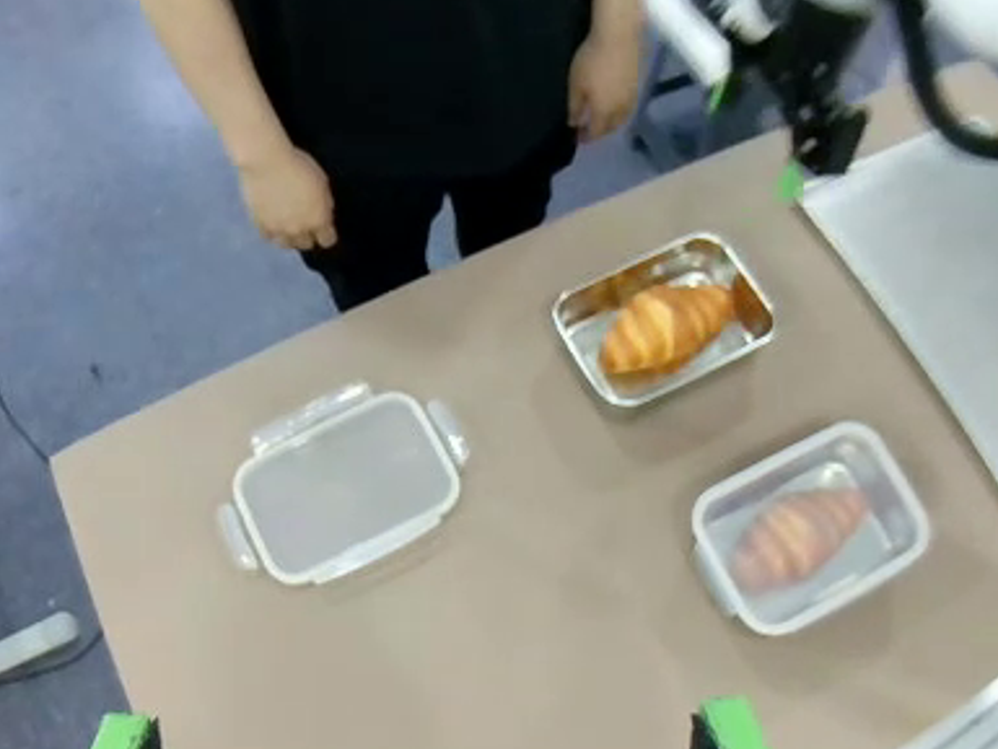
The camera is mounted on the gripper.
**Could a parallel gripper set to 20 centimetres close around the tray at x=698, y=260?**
Yes

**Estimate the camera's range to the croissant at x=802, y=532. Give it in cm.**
74.8

